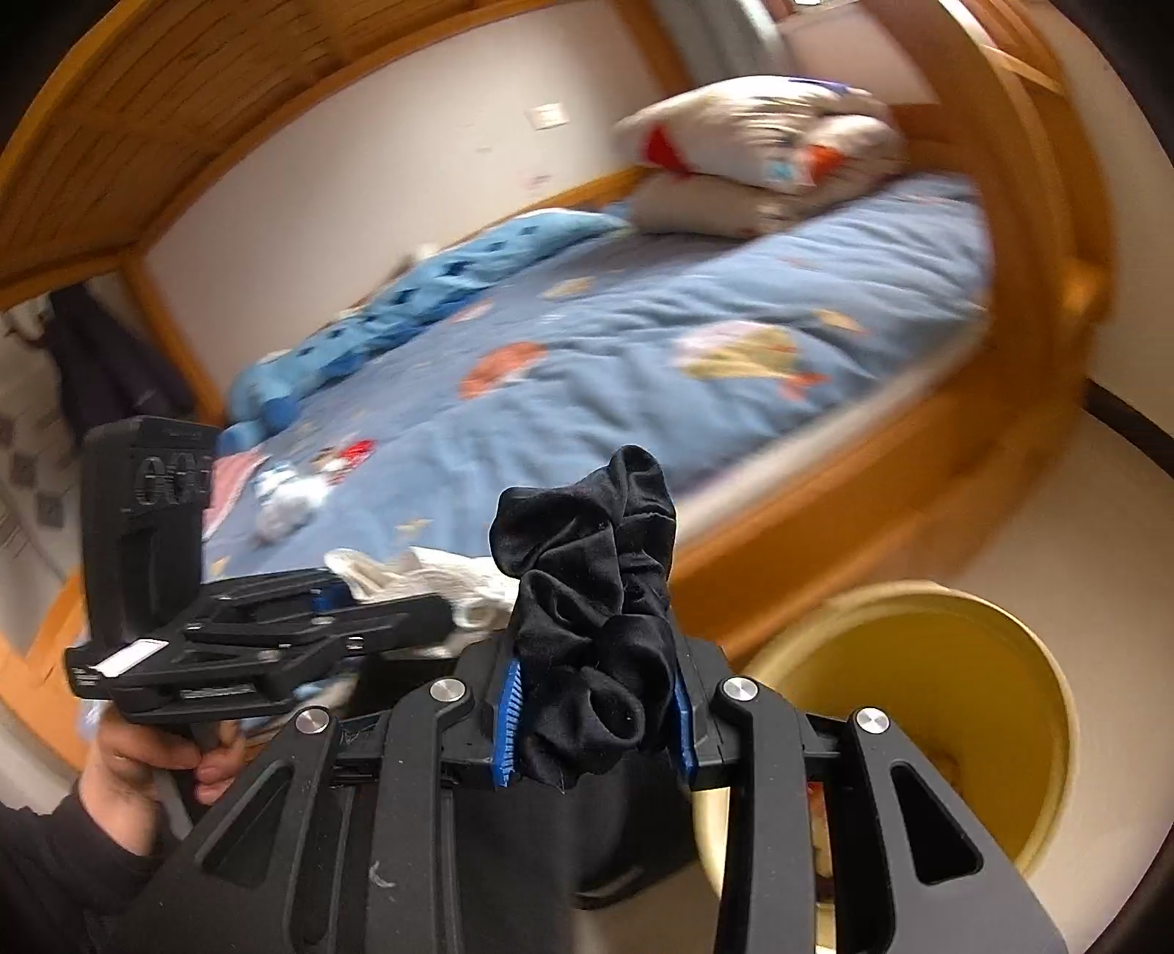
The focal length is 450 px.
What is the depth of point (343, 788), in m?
0.058
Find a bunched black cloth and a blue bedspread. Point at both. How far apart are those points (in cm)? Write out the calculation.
Bunched black cloth: pixel (595, 610), depth ≈ 9.4 cm
Blue bedspread: pixel (661, 323), depth ≈ 48.2 cm
Gap in the image plane ≈ 23.2 cm
Depth gap = 48.2 - 9.4 = 38.8 cm
Straight-line distance = √(gap in the image plane² + depth gap²) = √(23.2² + 38.8²) = 45.2 cm
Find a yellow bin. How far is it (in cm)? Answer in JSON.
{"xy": [954, 661], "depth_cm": 26.5}
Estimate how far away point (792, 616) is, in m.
0.350
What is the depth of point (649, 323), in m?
0.491
